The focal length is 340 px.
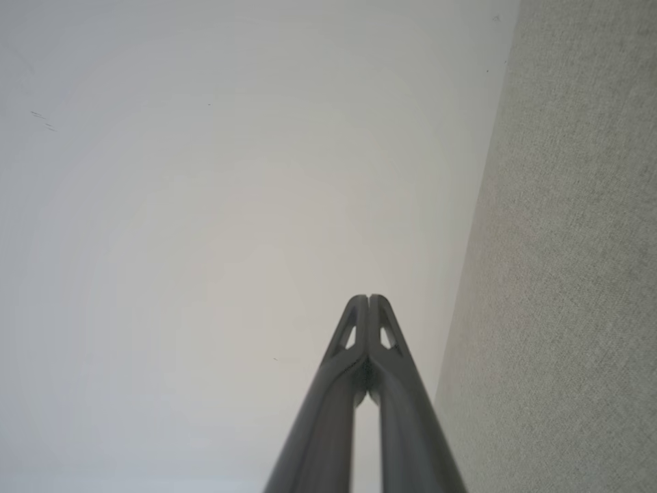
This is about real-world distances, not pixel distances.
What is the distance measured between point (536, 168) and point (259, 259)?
53.3 centimetres

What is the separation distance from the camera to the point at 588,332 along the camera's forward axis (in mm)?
164

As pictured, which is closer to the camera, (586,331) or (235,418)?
(586,331)

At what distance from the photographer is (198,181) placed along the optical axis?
0.602m

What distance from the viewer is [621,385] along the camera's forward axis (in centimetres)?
14.2

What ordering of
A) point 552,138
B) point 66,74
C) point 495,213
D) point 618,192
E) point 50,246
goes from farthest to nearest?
point 50,246
point 66,74
point 495,213
point 552,138
point 618,192

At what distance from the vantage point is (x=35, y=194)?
0.640 meters

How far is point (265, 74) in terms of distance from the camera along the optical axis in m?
0.513

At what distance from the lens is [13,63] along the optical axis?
0.530 meters

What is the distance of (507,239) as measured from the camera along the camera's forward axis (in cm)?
26.0

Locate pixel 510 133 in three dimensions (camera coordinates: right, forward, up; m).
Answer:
(0.153, 0.270, 0.095)

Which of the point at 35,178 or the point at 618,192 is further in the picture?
the point at 35,178

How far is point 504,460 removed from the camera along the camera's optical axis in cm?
25.7

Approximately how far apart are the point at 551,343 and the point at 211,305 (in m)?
0.659

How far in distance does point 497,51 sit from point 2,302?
0.989m

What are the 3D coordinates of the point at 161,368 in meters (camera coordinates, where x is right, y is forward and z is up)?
(-0.400, 0.856, -0.293)

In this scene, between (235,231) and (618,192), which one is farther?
(235,231)

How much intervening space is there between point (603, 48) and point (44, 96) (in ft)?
2.352

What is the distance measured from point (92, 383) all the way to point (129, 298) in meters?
0.257

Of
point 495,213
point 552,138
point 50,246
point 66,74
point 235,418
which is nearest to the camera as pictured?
point 552,138

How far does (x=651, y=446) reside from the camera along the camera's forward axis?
0.411 ft

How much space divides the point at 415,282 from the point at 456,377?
0.290m

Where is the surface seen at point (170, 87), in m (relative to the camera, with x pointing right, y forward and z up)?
(-0.238, 0.533, 0.240)
